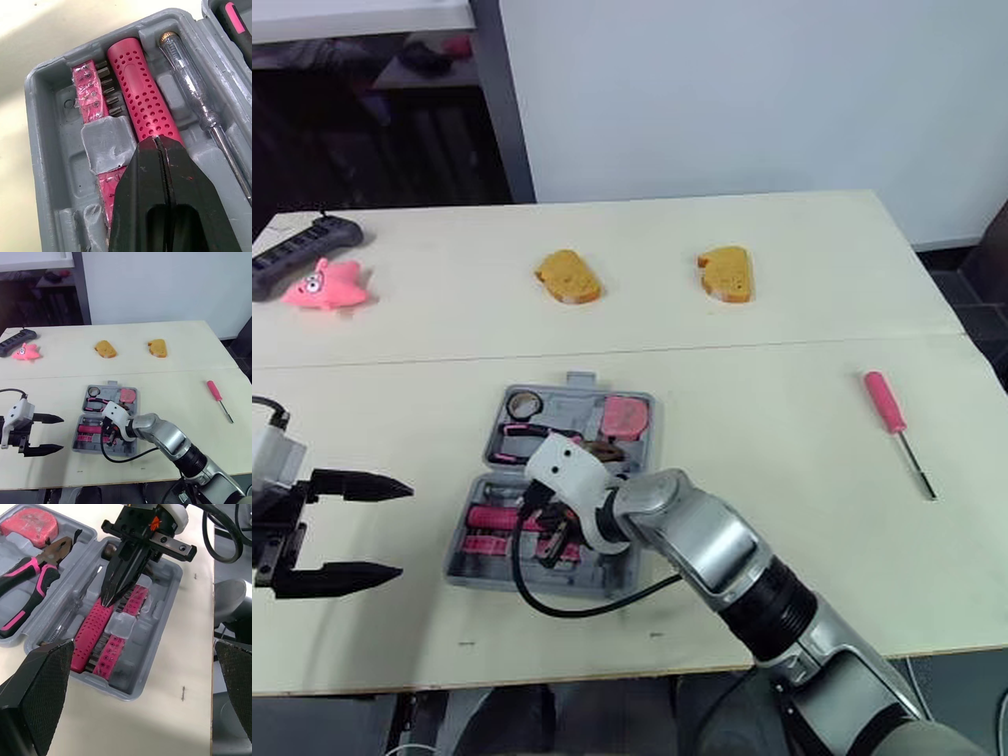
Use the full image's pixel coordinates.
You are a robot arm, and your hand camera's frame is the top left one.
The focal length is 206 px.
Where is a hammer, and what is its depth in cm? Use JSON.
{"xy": [138, 88], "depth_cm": 12.1}
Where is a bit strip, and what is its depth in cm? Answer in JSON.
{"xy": [91, 88], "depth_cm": 12.9}
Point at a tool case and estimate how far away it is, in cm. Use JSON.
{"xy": [43, 157], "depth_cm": 11.6}
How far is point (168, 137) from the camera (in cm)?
9.9
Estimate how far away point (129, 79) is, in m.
0.125
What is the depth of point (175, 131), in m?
0.110
